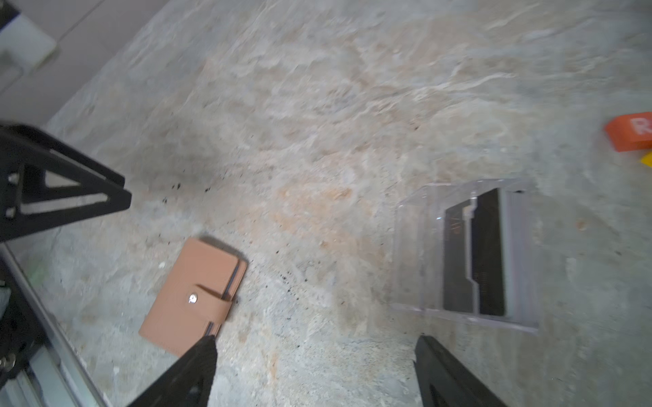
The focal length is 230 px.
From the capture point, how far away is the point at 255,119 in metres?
0.341

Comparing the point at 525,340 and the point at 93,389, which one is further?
the point at 93,389

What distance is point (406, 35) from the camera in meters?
0.343

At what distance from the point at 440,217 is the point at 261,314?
0.701 ft

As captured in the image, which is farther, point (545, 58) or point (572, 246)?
point (545, 58)

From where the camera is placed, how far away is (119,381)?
0.817 ft

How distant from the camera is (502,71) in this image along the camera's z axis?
29.1cm

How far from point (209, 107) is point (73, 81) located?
373 millimetres

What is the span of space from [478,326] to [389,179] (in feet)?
0.522

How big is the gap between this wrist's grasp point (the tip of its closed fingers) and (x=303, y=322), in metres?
0.150

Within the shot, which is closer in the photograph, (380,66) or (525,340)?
(525,340)

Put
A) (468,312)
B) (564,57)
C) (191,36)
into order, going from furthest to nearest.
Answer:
(191,36)
(564,57)
(468,312)

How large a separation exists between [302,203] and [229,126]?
175 millimetres

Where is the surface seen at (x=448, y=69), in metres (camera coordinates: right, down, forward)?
(0.178, -0.184, 0.307)

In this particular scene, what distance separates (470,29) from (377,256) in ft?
1.103

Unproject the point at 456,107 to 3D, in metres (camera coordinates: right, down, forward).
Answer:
(0.176, -0.127, 0.286)

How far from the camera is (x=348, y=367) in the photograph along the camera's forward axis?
0.705 ft

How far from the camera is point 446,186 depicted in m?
0.255

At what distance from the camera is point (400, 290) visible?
227 millimetres

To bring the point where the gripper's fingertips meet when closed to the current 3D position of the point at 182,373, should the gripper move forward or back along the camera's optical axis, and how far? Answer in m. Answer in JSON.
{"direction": "back", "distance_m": 0.022}

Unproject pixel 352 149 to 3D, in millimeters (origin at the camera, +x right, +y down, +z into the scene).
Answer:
(47, -79, 293)

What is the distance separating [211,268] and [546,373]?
323 mm

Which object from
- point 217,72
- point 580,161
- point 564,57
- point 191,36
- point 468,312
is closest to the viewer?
point 468,312

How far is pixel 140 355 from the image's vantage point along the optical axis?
25.5 cm

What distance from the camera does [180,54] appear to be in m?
0.437

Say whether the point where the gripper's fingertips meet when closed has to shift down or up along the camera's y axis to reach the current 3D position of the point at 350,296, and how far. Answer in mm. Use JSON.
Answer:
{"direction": "down", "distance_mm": 26}

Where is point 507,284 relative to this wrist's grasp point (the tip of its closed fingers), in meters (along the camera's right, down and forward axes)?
(0.126, -0.009, 0.056)
